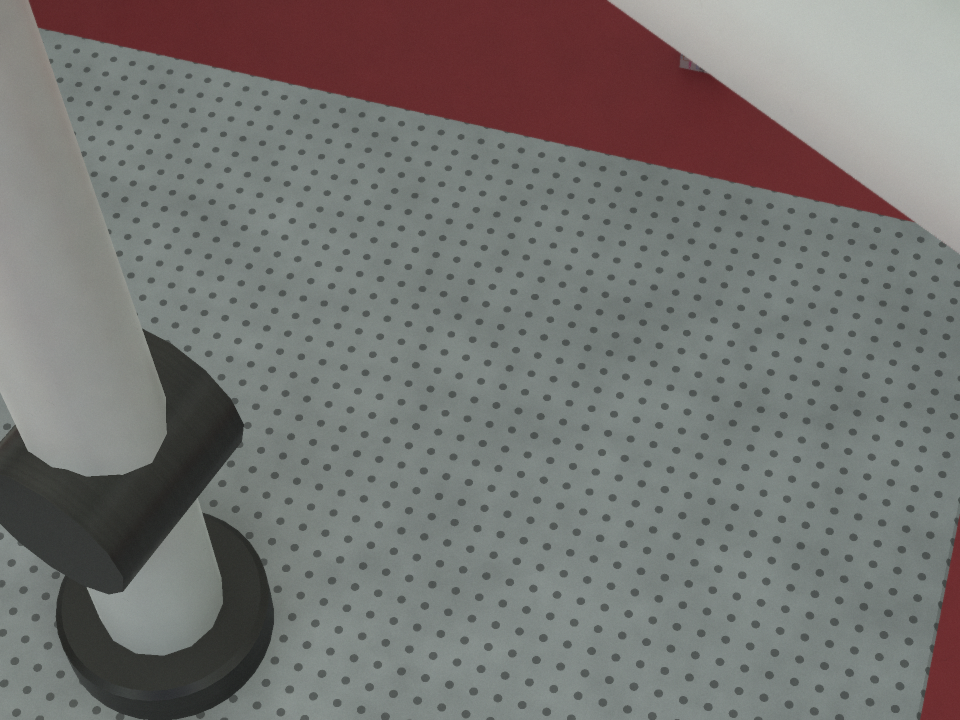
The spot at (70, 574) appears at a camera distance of 0.934 m.
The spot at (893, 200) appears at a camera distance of 0.424 m.
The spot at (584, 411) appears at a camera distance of 1.156 m.
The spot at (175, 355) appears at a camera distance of 0.907 m.
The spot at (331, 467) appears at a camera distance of 1.138 m.
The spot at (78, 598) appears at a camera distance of 1.054 m.
